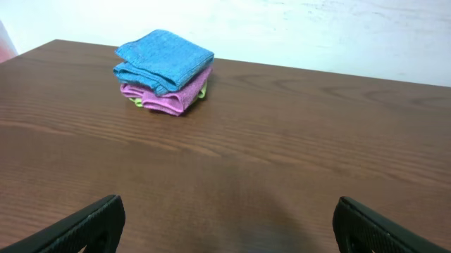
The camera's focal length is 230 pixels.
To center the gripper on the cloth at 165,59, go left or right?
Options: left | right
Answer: left
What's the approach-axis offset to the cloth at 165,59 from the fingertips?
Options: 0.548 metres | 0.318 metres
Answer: 0.318 metres
